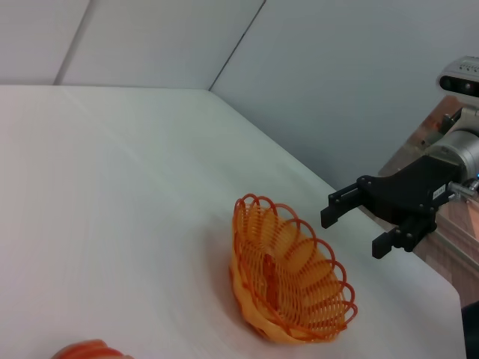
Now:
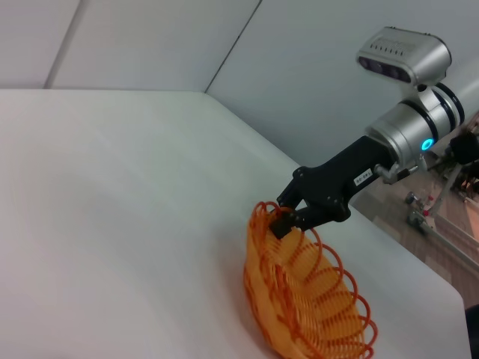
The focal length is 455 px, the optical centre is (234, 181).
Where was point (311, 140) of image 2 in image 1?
[313, 139]
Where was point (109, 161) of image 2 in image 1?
[116, 157]
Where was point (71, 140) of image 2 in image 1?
[79, 136]
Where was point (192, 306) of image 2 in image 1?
[194, 296]
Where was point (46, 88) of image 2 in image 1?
[55, 84]
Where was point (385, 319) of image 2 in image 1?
[382, 314]
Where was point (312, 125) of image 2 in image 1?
[314, 124]
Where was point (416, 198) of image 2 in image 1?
hidden
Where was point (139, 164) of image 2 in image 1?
[144, 159]
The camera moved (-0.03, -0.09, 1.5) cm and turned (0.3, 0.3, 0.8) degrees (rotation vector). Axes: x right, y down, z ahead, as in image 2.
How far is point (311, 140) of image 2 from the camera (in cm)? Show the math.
In image 1: (313, 139)
Lens distortion: small
With the camera's turn undone = (313, 139) rotated by (-0.3, -0.3, -0.8) degrees = (310, 140)
Parallax in x = 310 - 311 = -1 px, too small to triangulate
Depth ≈ 89.0 cm
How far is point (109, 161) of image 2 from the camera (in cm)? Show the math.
In image 1: (116, 157)
Lens distortion: small
With the camera's turn undone = (116, 157) rotated by (-0.3, -0.3, -0.8) degrees = (113, 161)
Parallax in x = 113 - 109 = 4 px, too small to triangulate
Depth ≈ 48.5 cm
